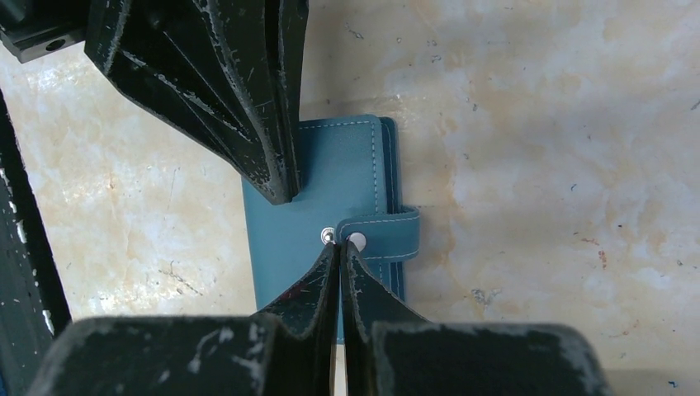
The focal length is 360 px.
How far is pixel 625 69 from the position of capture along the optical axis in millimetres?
144

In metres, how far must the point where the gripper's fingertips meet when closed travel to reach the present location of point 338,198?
0.02

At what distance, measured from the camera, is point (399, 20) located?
0.532 ft

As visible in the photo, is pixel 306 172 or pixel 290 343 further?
pixel 306 172

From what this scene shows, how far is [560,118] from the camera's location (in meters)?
0.15

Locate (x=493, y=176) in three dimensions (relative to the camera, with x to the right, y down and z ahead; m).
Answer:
(0.065, -0.011, 0.163)

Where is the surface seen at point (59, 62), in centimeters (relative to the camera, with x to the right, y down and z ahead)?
(-17.4, -8.3, 21.1)

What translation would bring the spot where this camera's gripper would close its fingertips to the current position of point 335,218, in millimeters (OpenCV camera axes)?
(-3, -13, 10)

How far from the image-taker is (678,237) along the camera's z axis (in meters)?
0.15

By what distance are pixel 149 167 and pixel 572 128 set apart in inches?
8.65

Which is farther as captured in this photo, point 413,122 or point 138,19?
point 413,122

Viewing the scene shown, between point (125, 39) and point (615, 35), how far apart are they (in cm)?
18.0

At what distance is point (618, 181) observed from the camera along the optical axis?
0.15m

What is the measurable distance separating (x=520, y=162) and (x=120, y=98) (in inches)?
8.57

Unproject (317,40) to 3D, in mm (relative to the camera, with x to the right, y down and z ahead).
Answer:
(-16, -77, 173)

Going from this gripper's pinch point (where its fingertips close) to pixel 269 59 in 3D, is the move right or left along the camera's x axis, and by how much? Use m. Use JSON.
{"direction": "left", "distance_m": 0.021}

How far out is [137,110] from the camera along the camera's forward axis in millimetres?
203

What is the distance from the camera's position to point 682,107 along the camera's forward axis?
0.14 m

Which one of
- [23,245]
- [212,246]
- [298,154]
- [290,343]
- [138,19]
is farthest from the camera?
[23,245]

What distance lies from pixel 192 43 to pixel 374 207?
9.1 centimetres

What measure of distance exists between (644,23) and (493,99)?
0.06m

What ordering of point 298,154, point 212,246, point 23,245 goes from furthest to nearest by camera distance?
1. point 23,245
2. point 212,246
3. point 298,154

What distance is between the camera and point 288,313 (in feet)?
0.25

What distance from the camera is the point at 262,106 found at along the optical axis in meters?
0.11

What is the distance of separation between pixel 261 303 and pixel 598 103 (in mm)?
178

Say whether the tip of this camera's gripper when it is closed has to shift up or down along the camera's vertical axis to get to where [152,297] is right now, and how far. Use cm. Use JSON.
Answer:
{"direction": "down", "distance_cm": 4.0}

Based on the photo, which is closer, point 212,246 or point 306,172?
point 306,172
